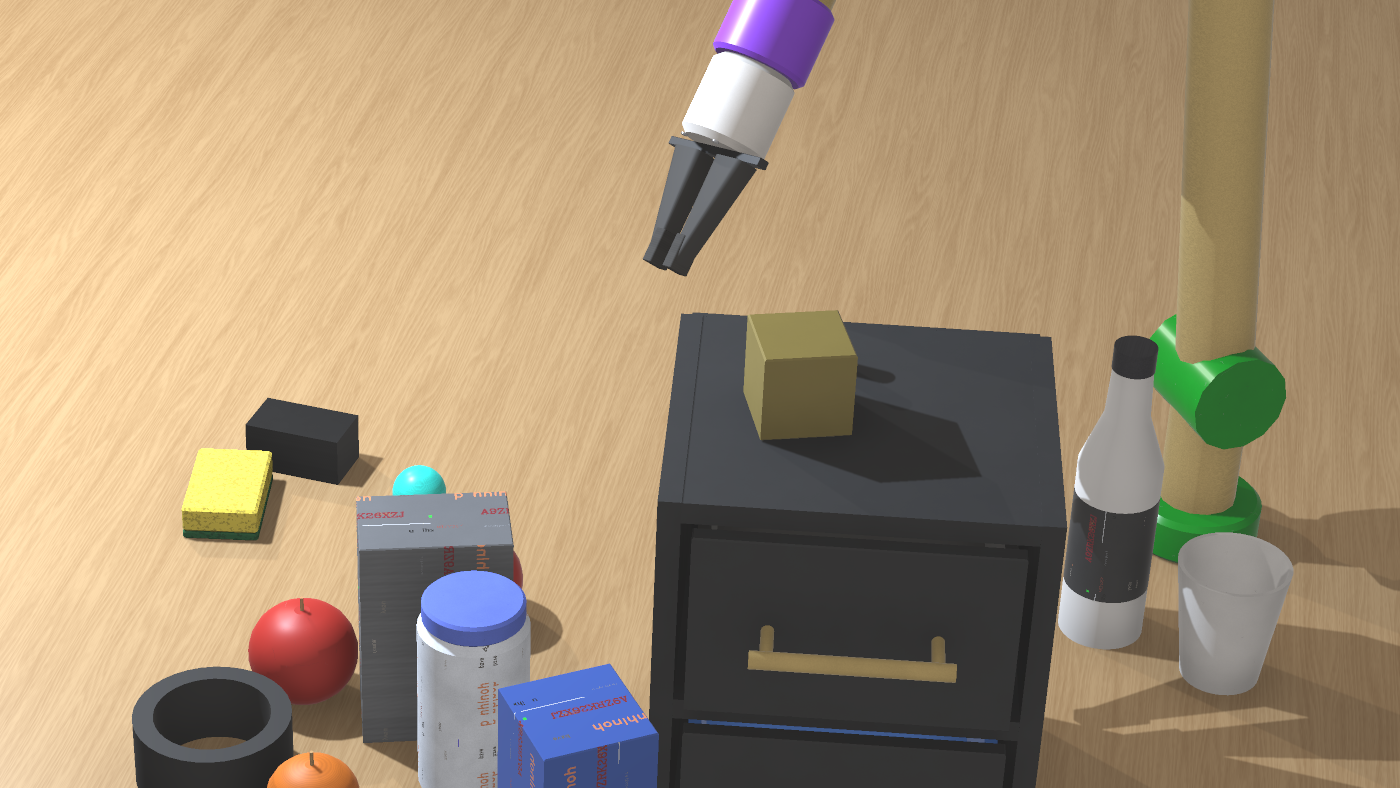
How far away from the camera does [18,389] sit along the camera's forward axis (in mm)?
2415

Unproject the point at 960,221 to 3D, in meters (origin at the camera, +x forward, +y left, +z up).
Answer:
(2.724, -0.231, 0.153)

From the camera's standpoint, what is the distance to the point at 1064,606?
218.0 centimetres

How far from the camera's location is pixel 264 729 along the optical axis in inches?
77.84

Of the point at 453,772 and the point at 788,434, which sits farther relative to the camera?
the point at 453,772

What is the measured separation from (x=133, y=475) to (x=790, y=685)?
70.0 cm

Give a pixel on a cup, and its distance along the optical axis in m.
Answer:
[1228, 609], 2.083 m

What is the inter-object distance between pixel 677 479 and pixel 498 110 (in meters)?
1.144

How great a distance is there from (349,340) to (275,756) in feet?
1.955

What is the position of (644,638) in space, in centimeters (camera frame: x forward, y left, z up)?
(216.2, 3.9, -17.2)

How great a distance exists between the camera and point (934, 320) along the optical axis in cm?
256.9

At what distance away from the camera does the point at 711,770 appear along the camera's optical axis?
6.087 ft

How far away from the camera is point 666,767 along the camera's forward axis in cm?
187.1

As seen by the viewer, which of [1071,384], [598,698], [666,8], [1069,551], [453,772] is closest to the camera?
[598,698]

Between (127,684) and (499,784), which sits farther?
(127,684)

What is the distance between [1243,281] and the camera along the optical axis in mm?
2163

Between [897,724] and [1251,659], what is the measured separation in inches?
14.85

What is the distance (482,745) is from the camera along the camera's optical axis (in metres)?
1.957
